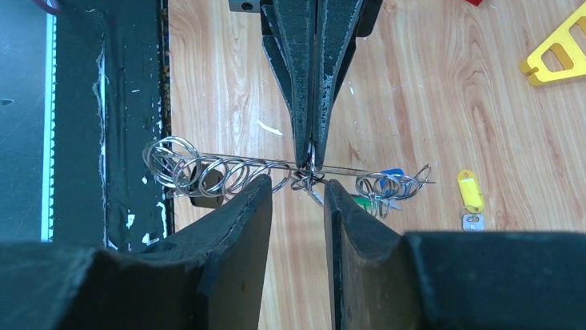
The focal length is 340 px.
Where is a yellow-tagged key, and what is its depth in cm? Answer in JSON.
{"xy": [468, 183], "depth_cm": 38.7}
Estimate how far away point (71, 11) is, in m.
0.409
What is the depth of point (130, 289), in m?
0.042
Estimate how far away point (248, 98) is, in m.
0.400
